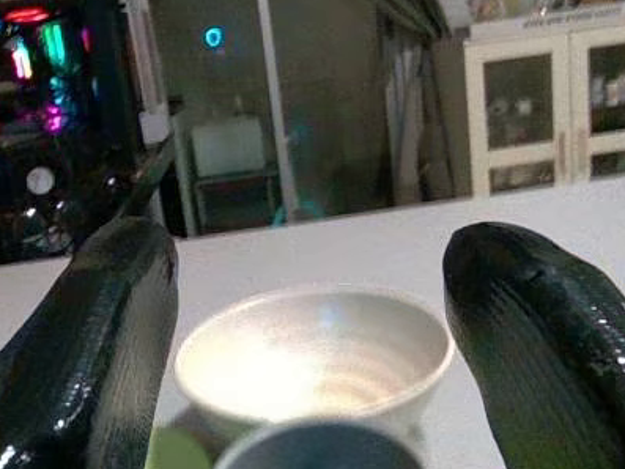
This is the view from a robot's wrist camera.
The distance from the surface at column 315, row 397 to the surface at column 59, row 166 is 33.5 inches.
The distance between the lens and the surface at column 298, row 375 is 16.1 inches.
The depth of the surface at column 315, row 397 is 15.5 inches.
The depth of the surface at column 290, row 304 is 17.1 inches.
